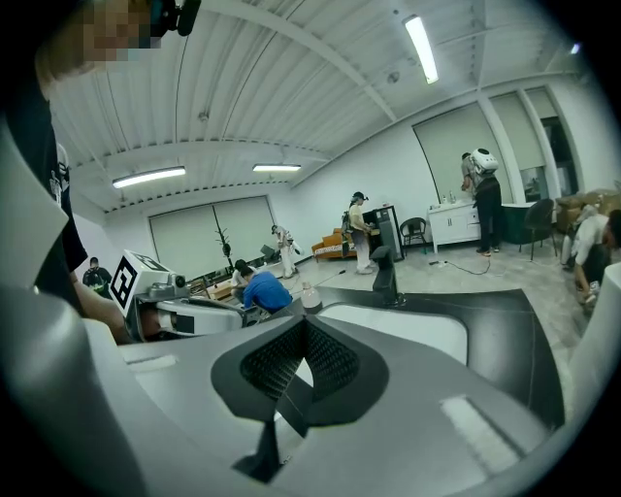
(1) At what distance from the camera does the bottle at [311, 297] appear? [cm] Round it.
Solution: 55 cm
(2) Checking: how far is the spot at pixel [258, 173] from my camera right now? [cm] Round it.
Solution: 359 cm
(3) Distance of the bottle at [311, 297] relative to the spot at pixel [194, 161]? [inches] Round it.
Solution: 122 in
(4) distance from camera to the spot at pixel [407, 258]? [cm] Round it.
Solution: 245 cm
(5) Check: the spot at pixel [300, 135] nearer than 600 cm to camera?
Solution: yes
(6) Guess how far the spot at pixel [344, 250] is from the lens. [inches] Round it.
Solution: 104 in
